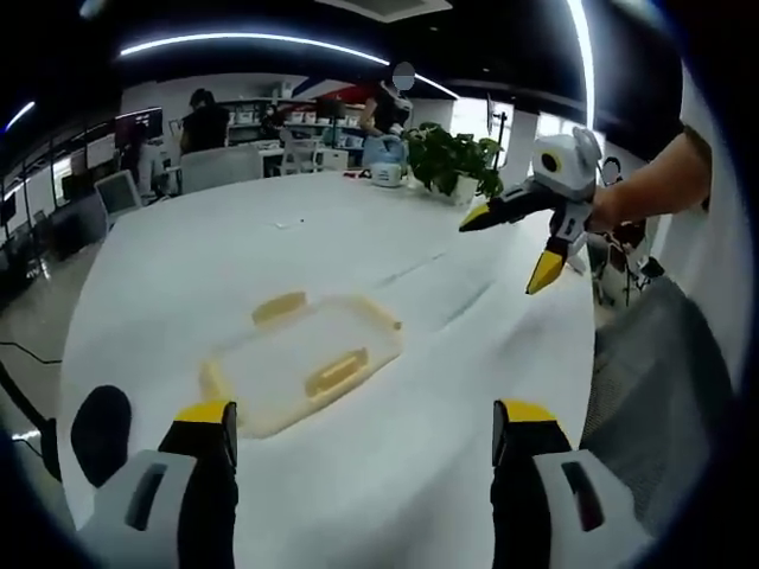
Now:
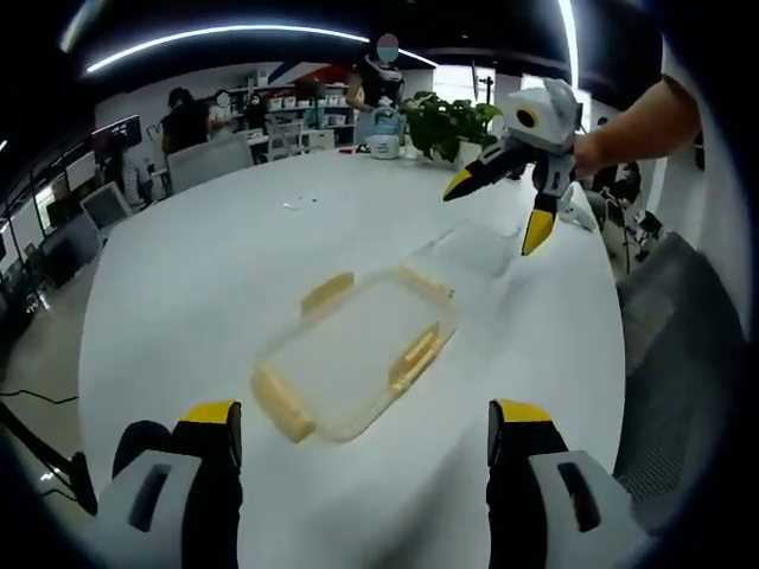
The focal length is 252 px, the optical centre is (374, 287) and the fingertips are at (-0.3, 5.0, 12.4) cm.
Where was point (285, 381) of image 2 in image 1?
[226, 381]
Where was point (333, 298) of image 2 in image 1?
[284, 314]
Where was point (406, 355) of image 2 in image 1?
[323, 372]
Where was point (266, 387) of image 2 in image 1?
[210, 384]
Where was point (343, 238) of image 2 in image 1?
[315, 261]
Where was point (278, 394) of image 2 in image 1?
[218, 391]
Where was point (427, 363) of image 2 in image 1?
[354, 384]
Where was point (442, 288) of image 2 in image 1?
[389, 319]
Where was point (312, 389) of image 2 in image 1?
[247, 390]
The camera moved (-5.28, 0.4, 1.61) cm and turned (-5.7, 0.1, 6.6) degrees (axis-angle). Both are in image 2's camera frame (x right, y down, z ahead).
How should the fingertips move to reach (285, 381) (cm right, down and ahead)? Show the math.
In image 1: (226, 381)
Lens distortion: too large to triangulate
Depth by eye ≈ 18.0 cm
Right of the camera ≈ -7.0 cm
Down from the camera ≈ 7.3 cm
From the fingertips = (right, down, depth) - fingertips = (-7.0, 7.3, 18.0) - (-0.3, 5.0, 12.4) = (-6.7, 2.3, 5.6) cm
Between the fingers? no
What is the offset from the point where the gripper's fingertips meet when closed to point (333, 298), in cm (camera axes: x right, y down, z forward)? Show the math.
In image 1: (284, 314)
Lens distortion: too large to triangulate
Depth by eye ≈ 23.3 cm
Right of the camera = (x - centre x) × depth / focal length = (333 - 374) × 23.3 / 252 = -3.8 cm
Down from the camera = (y - centre y) × depth / focal length = (298 - 287) × 23.3 / 252 = 1.0 cm
From the fingertips = (right, down, depth) - fingertips = (-3.8, 1.0, 23.3) - (-0.3, 5.0, 12.4) = (-3.5, -4.0, 10.9) cm
Between the fingers? no
